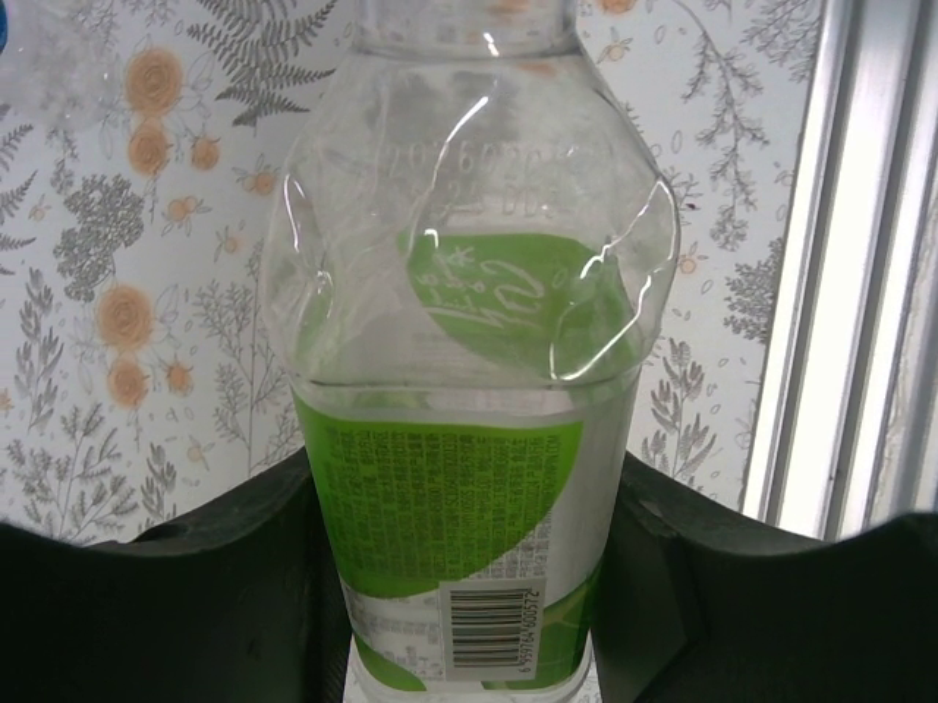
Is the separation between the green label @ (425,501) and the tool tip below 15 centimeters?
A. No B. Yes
B.
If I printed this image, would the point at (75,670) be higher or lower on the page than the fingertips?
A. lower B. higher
A.
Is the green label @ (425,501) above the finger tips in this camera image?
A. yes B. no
B.
